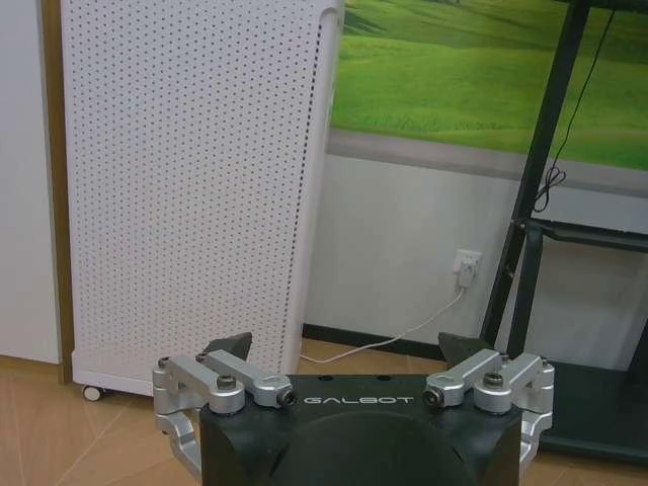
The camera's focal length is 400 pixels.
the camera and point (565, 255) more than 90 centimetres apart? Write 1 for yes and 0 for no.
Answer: 1
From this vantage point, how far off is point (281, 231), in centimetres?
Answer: Around 87.4 centimetres.
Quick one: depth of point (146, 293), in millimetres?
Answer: Depth: 941 millimetres.
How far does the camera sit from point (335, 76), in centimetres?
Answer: About 91.3 centimetres from the camera.
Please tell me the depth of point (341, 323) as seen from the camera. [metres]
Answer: Maybe 1.493 metres.
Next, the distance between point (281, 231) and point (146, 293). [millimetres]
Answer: Estimated: 366 millimetres.
